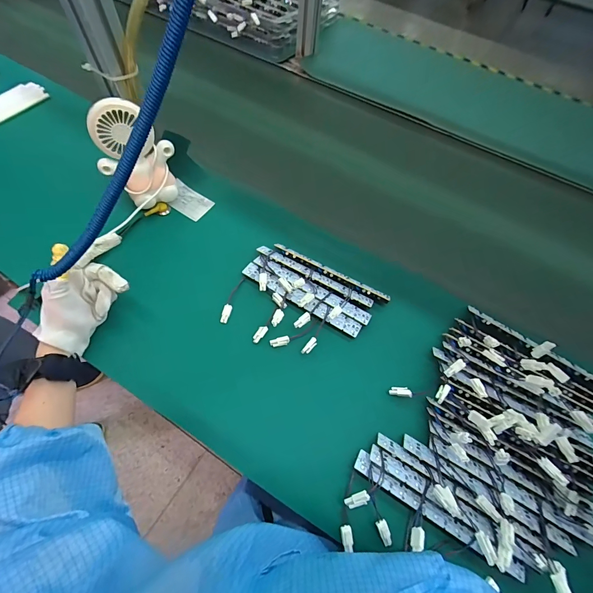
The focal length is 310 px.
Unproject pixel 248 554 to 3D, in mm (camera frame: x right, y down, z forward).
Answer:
(-42, 227, 276)

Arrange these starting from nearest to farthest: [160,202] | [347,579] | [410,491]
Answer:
1. [347,579]
2. [410,491]
3. [160,202]

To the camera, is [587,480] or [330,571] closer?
[330,571]

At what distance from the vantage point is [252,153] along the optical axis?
63.2 centimetres

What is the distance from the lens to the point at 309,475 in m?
0.364

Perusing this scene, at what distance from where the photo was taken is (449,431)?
0.376m

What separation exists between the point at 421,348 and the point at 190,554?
1.135ft

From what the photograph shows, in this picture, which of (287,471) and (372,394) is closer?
(287,471)

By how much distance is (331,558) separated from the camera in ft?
0.830

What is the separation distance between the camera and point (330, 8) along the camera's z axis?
868 mm

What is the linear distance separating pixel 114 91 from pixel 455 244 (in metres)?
0.605

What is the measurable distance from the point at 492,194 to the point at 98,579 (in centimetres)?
70.2

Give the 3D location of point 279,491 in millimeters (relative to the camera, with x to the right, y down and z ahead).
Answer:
(-19, 223, 358)

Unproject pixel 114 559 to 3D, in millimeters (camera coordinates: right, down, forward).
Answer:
(-131, 189, 225)

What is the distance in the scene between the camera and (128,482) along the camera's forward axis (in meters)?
0.998

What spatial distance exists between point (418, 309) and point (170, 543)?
1003 millimetres

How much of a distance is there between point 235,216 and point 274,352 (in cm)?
24.8

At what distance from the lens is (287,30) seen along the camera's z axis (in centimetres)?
77.5

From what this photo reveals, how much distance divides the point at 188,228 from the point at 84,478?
1.192 ft

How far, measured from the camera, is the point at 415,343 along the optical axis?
0.442 meters

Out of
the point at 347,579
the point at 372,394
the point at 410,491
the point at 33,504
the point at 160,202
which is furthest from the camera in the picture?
the point at 160,202

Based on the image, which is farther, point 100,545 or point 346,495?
point 346,495

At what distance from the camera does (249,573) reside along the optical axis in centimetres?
26.6
